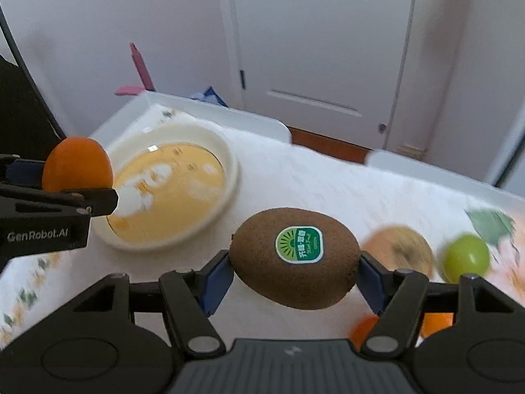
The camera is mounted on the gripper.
### In the real world, how wide is the brown kiwi at 294,257 in cm?
About 6cm

### What distance separates the big russet apple at 400,245 from the white table at 329,187 in cm?
About 14cm

### Which of the brown kiwi at 294,257 and the white table at 329,187 is at the front, depth-wise?
The brown kiwi

